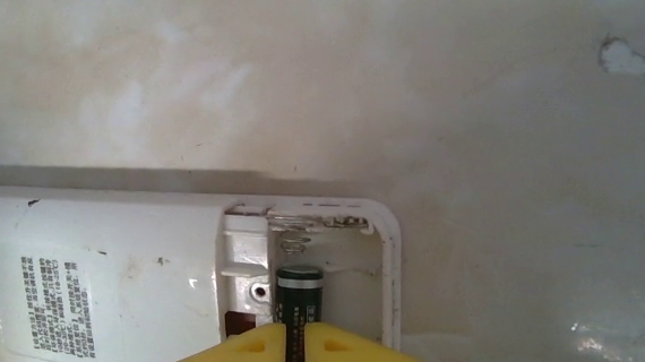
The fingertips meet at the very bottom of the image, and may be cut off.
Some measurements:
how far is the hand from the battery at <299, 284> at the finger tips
1.4 centimeters
